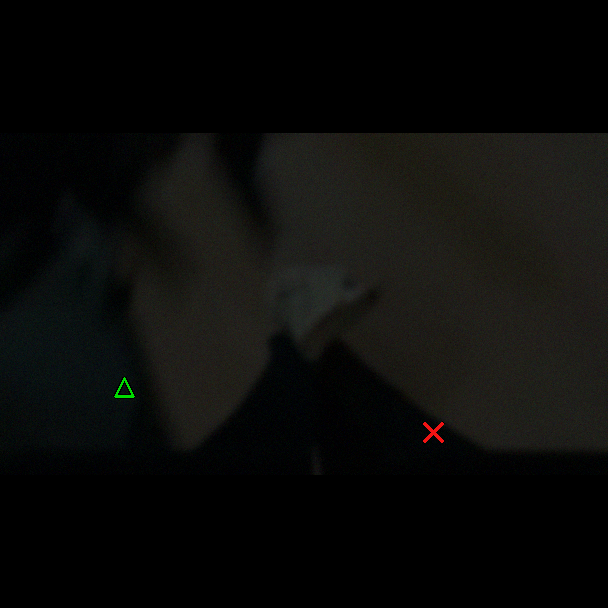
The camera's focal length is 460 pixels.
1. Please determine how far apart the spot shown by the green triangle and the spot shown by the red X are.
48.2 cm
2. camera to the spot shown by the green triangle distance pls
49.3 cm
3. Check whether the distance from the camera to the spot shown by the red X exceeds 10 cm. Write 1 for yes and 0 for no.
0
